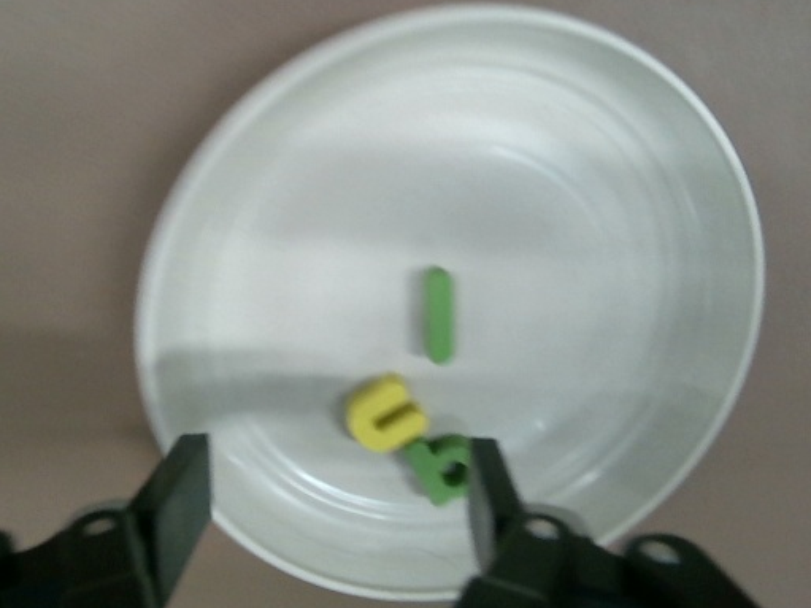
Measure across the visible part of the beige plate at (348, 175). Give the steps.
Physical size ≈ 19.5 cm
Edges: (146, 407), (749, 189)
Size in pixels = √((749 - 146)² + (407 - 189)²) = 641 px
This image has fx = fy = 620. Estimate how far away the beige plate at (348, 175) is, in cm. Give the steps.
Distance from the camera = focal length · physical size / size in pixels = 620 · 19.5 / 641 = 18.9 cm
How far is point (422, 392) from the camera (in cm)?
21.5
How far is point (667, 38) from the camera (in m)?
0.200
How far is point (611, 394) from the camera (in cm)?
22.5
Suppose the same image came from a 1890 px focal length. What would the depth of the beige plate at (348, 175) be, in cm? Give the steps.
Distance from the camera = focal length · physical size / size in pixels = 1890 · 19.5 / 641 = 57.5 cm
